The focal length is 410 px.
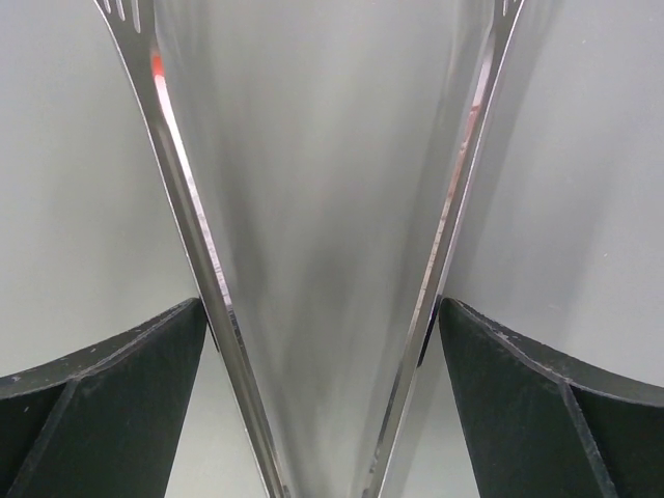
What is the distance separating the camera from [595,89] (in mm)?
142

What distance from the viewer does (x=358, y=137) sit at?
5.85 inches

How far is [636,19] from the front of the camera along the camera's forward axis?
5.47 inches

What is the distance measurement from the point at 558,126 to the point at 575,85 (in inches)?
0.58

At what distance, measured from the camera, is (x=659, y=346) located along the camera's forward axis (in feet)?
0.49

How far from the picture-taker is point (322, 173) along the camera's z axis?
151mm

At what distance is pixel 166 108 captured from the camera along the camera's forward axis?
15.1cm

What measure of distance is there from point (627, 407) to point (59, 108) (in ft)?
0.63

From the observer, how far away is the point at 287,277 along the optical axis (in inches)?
6.12

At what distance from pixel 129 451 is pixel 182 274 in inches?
3.02

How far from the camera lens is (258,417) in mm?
162

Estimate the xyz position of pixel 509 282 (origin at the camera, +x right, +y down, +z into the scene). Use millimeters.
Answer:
(66, 11, 151)

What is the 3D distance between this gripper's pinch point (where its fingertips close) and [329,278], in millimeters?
12

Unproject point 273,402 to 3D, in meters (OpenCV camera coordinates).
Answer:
(-0.023, 0.059, 0.161)

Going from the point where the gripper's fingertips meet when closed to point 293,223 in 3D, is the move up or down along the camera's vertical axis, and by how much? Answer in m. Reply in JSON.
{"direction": "up", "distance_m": 0.031}

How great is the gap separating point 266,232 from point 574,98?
12.1 cm

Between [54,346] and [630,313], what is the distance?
22.5cm

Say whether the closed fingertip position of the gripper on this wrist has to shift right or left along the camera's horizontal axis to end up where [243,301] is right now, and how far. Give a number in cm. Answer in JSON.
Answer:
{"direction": "left", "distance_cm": 3.1}

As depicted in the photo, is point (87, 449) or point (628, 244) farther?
point (628, 244)

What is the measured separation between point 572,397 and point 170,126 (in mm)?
150

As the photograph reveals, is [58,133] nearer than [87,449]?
No

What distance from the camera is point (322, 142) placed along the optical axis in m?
0.15

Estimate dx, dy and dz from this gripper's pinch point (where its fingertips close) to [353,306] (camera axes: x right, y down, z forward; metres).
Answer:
(0.012, 0.000, 0.006)

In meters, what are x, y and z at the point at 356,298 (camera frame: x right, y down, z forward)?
(0.009, 0.017, 0.155)
